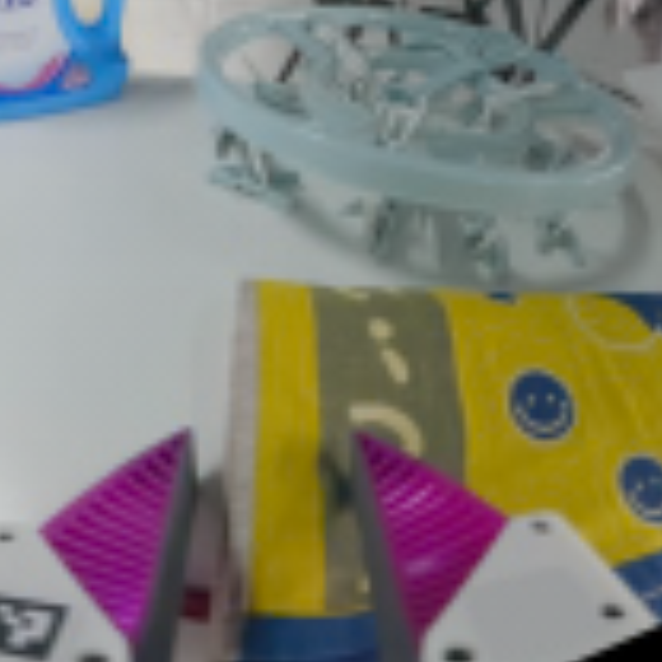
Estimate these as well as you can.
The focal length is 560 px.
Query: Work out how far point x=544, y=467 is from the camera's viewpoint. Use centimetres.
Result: 20.4 cm
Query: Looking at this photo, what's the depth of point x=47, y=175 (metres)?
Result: 0.326 m
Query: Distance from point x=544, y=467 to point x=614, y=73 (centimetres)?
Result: 169.8 cm
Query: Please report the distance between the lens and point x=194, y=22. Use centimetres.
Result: 136.8 cm
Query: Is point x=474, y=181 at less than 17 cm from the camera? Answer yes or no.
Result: No
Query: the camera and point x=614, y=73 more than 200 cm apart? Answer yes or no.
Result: No
